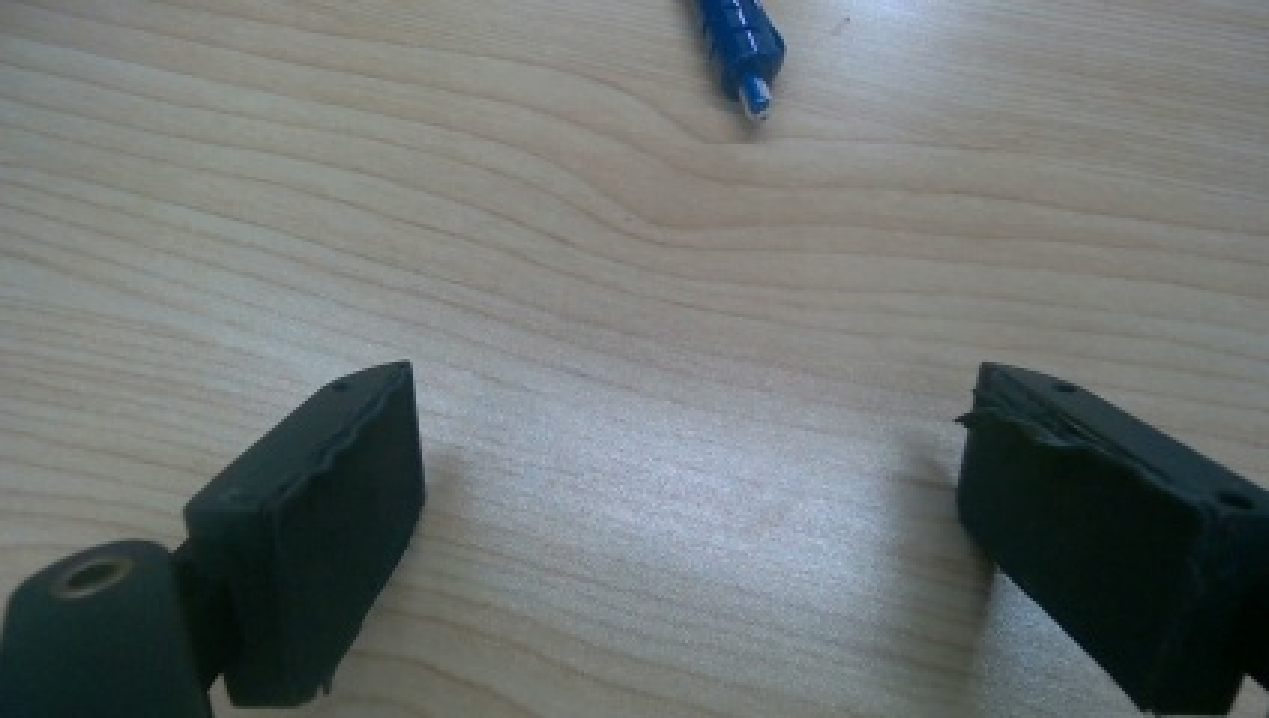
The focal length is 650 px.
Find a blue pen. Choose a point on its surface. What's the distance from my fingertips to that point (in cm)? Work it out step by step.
Where the fingertips would meet: pixel (684, 396), depth ≈ 11.2 cm
Blue pen: pixel (743, 37), depth ≈ 13.9 cm
Forward = object depth − fingertip depth = 13.9 − 11.2 = 2.7 cm
Right of the fingertips ≈ 1.5 cm
Down from the fingertips ≈ -7.5 cm
Distance = √(forward² + right² + down²) = √(2.7² + 1.5² + (-7.5)²) = 8.1 cm
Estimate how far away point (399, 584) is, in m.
0.10
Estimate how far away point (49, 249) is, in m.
0.12
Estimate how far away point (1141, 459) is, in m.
0.06
